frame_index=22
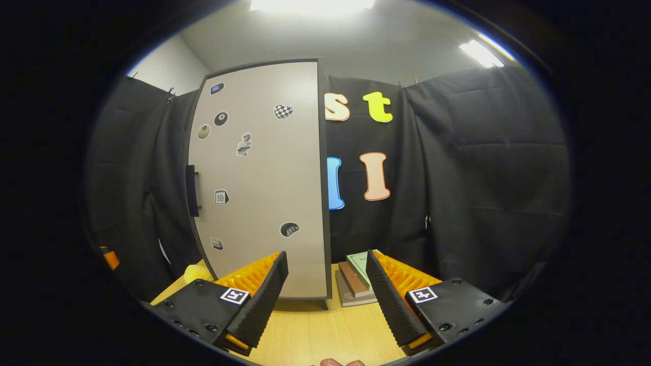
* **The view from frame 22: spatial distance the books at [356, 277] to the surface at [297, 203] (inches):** 16.3
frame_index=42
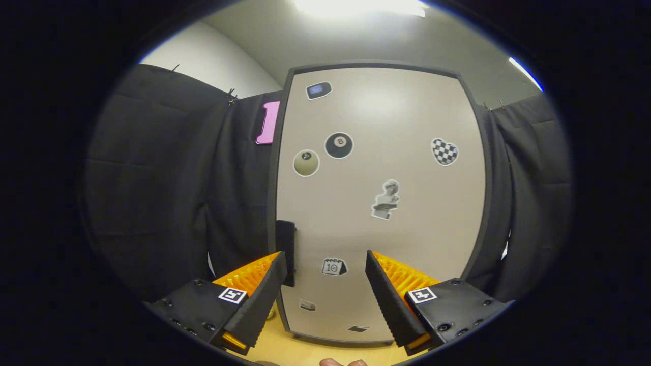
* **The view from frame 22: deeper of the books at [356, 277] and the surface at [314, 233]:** books at [356, 277]
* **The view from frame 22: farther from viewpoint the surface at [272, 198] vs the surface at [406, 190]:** surface at [406, 190]
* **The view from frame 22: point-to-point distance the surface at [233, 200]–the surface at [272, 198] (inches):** 4.0
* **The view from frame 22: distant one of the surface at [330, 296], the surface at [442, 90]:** surface at [442, 90]
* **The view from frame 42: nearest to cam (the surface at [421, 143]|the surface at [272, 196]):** surface at [421, 143]
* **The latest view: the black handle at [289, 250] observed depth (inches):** 9.5
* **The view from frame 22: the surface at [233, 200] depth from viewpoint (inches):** 13.8
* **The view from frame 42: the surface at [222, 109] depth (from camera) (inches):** 35.6
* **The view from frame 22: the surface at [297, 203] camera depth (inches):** 14.5
